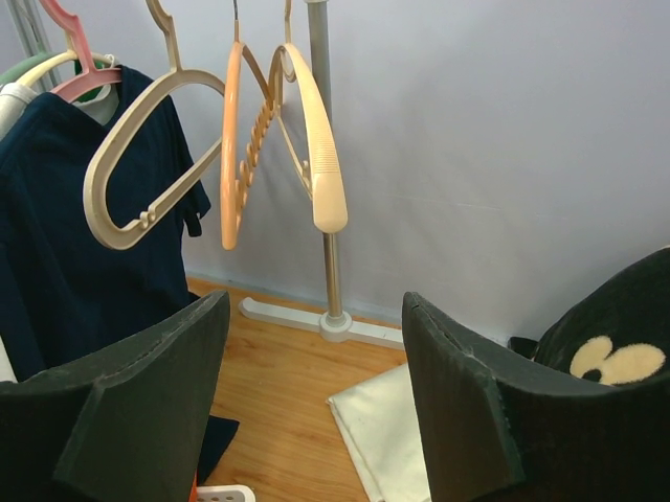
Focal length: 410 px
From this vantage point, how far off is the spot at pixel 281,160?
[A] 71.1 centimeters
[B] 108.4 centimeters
[A]
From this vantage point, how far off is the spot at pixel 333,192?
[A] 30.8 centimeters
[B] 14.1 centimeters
[A]
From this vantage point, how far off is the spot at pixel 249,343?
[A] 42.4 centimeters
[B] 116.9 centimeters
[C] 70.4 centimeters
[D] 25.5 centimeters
[C]
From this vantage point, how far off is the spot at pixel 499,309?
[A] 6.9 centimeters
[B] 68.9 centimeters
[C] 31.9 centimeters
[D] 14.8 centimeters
[B]
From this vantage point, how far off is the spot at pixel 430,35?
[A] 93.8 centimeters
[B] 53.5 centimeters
[B]
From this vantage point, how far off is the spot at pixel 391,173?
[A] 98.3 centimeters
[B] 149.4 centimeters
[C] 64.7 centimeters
[C]
